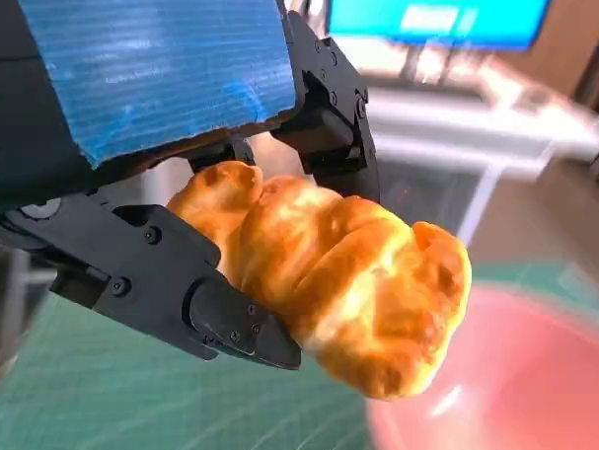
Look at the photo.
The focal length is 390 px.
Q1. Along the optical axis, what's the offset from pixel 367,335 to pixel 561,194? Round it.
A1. 236 cm

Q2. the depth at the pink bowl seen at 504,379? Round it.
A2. 27 cm

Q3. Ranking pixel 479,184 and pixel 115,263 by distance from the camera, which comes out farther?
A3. pixel 479,184

